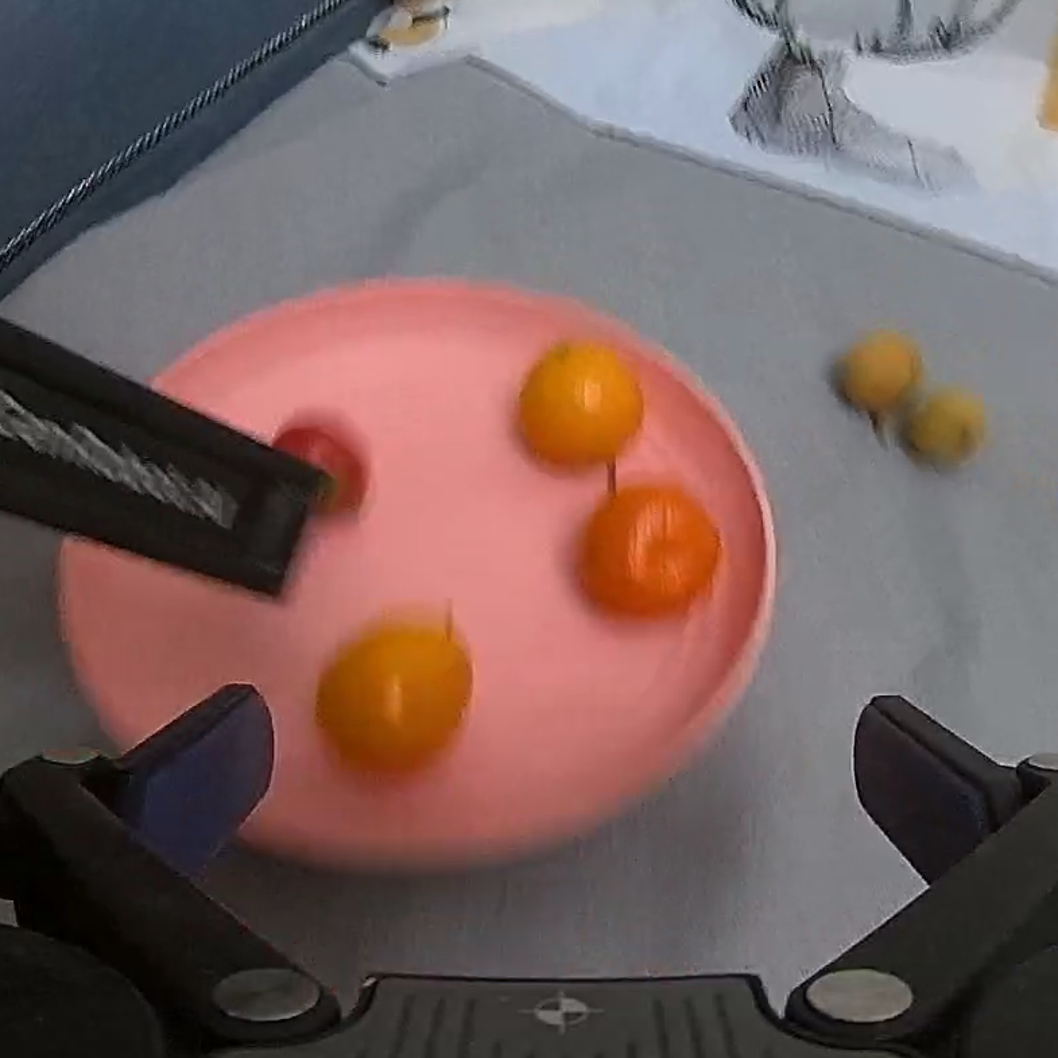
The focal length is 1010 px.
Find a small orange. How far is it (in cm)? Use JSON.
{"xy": [652, 551], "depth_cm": 26.5}
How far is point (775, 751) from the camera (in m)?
0.257
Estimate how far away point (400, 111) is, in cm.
44.9
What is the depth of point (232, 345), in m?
0.316
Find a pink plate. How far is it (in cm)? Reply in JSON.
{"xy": [585, 709], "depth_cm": 25.7}
